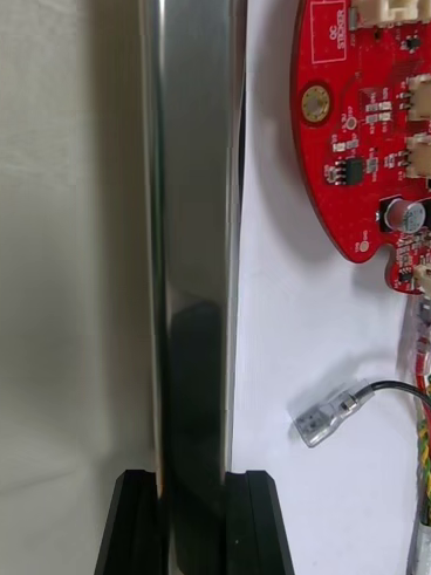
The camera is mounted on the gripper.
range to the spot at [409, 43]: 10.0 cm
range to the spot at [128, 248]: 9.4 cm
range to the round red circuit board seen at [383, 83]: 10.1 cm
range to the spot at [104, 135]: 8.5 cm
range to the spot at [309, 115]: 9.7 cm
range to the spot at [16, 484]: 10.3 cm
